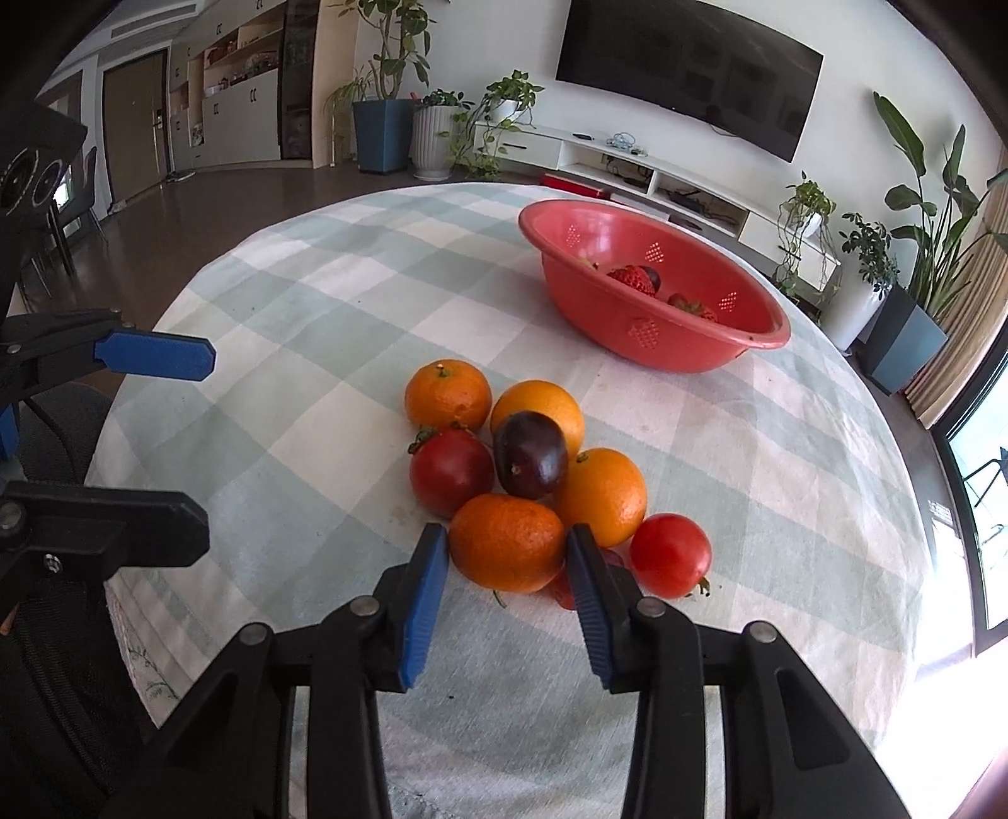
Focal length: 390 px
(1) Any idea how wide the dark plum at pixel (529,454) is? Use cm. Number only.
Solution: 2.4
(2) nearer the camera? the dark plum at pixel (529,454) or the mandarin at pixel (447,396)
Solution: dark plum
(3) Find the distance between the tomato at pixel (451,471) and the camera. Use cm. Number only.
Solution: 13.4
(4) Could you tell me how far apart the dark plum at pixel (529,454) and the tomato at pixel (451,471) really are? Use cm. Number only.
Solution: 3.2
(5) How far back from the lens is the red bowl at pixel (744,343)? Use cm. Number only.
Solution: 16.0
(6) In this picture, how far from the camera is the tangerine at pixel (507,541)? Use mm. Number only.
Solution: 109
